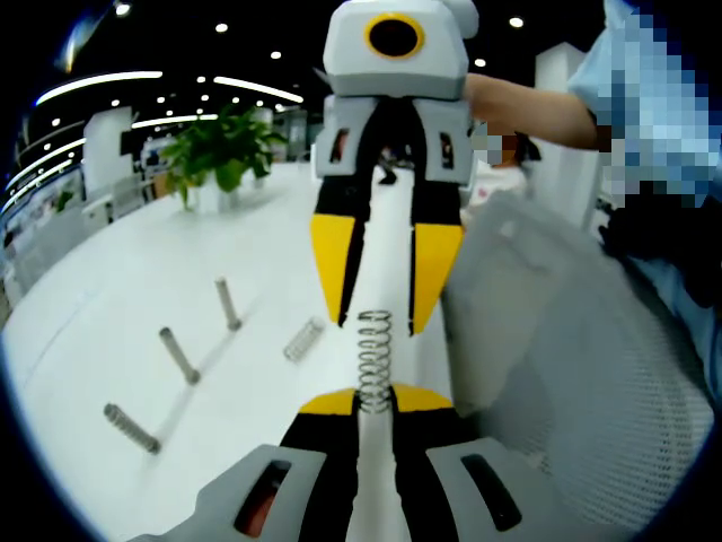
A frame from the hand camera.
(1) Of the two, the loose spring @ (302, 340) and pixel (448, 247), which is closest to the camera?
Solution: Pixel (448, 247).
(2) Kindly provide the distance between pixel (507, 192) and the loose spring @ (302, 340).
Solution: About 0.309 m.
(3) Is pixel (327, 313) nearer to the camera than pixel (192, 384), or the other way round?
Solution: Pixel (192, 384).
